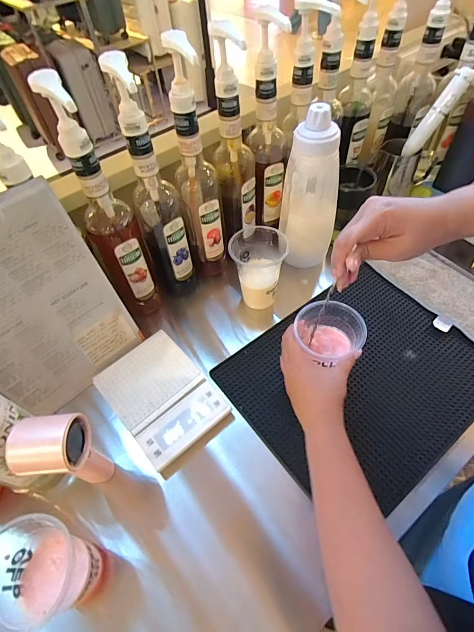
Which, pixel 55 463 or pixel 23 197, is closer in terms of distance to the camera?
pixel 55 463

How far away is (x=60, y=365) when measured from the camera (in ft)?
1.61

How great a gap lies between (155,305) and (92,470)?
29.1 cm

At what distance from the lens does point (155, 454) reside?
0.45m

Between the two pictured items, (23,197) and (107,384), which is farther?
(107,384)

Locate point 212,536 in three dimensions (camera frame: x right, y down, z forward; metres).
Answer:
(-0.067, 0.605, 0.927)

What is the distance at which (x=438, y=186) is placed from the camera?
2.445ft

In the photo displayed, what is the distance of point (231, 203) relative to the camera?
58.3 centimetres

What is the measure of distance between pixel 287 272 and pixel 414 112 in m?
0.47

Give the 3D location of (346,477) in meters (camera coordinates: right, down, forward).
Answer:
(0.111, 0.165, 0.345)

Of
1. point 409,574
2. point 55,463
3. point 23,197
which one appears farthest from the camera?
point 23,197

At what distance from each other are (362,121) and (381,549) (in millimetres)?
690

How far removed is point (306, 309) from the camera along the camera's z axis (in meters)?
0.48

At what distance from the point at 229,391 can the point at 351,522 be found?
0.25 meters

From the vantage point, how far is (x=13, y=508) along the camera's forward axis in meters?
0.47

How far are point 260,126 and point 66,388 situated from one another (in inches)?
20.41

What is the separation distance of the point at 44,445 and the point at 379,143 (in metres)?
0.82

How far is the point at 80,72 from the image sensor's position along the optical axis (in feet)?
7.45

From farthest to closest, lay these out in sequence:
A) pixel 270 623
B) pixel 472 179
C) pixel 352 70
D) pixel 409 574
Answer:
1. pixel 270 623
2. pixel 472 179
3. pixel 352 70
4. pixel 409 574

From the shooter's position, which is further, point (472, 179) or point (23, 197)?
point (472, 179)

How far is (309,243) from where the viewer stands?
2.044 feet

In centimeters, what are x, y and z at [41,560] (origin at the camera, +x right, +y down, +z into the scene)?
(-20.6, 25.8, 35.7)

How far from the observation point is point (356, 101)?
0.66 metres
